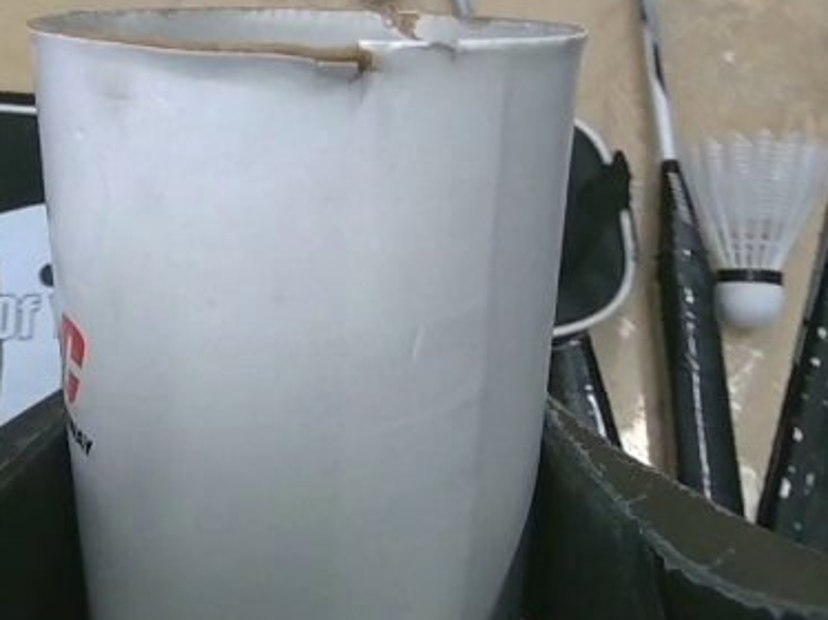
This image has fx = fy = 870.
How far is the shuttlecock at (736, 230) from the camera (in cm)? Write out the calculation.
Real span: about 6.7 cm
Endpoints: (717, 284), (770, 134)
Span in the image = sqrt((770 - 717)^2 + (284 - 134)^2) = 159 px
Distance = focal length * real span / span in the image = 870 * 6.7 / 159 = 36.7 cm
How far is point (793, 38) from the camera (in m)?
0.434
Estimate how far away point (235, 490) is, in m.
0.086
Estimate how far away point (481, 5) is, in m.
0.445
